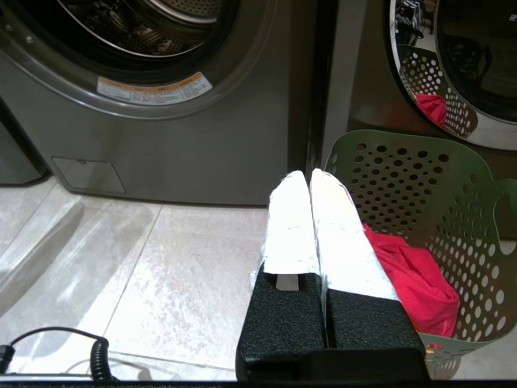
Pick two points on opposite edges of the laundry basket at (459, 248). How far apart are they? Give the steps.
Physical size ≈ 36.9 cm
Endpoints: (400, 134), (505, 335)
Apparent size = sqrt((505 - 400)^2 + (335 - 134)^2) = 227 px
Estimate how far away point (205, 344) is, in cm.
69.9
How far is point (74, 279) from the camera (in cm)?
79.1
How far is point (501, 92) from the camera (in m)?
0.585
